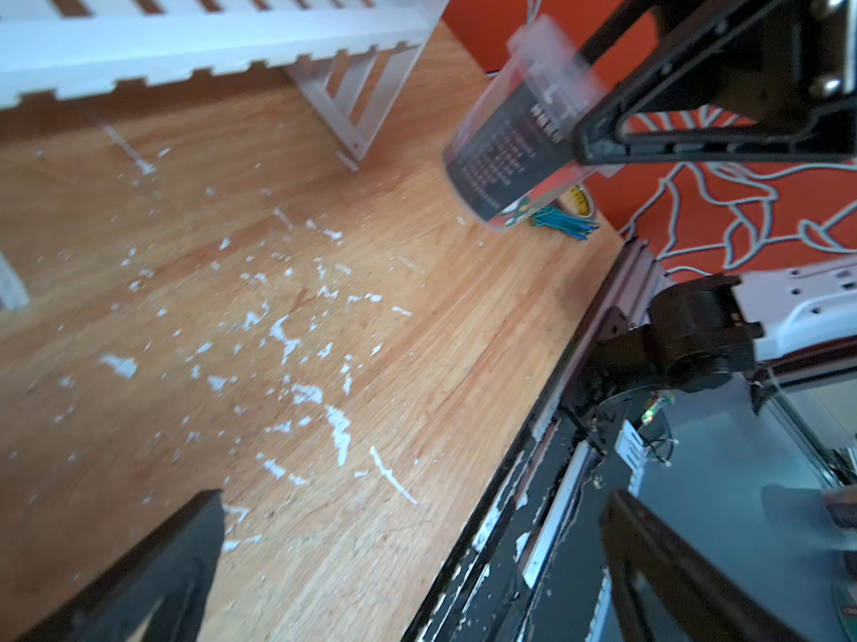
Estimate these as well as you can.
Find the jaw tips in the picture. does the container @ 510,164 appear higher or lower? higher
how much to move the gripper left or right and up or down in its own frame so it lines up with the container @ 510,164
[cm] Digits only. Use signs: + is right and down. 4.6, -5.8
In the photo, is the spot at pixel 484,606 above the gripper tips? no
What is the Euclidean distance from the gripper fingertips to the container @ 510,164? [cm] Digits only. 13.6
